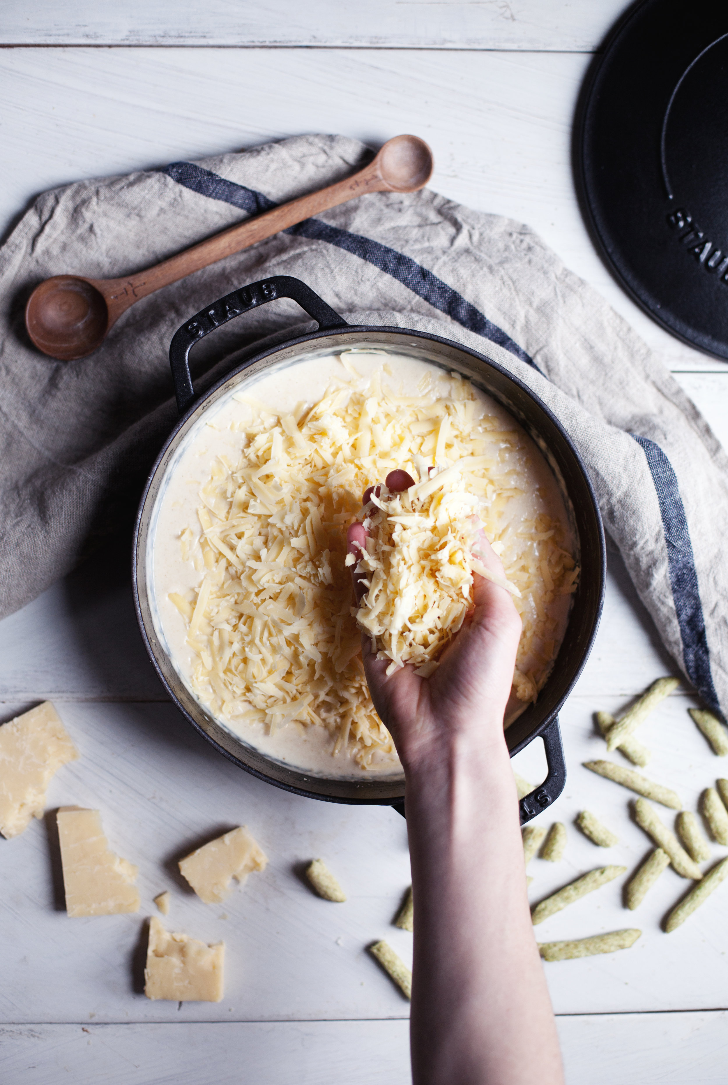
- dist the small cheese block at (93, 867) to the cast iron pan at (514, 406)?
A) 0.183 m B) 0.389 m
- B)
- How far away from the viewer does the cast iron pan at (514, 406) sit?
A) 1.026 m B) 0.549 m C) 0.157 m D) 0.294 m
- B)
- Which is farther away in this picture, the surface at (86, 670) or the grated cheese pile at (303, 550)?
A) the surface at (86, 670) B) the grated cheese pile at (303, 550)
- A)
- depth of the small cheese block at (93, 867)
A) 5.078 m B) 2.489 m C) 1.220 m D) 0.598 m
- D)
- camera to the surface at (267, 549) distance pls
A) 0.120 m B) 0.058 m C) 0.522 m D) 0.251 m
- C)
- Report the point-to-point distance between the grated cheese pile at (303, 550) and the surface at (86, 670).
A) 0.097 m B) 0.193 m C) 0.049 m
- B)
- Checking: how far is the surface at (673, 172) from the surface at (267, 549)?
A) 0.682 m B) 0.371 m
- B)
